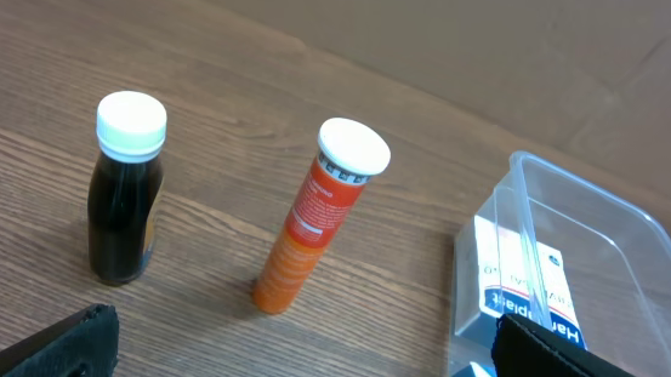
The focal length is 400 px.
Using screen coordinates where y increases downward, is the dy needed to move a cursor from the white cap at column 129, row 113 to the orange tube at column 334, row 183 negative or positive?
positive

If someone behind the camera can't find the white cap at column 129, row 113, should I say check to the left or right of the orange tube at column 334, row 183?
left

In a left-right mirrored copy of the photo, which side of the orange tube at column 334, row 183 is the white cap at column 129, row 113 on, left or right?
right

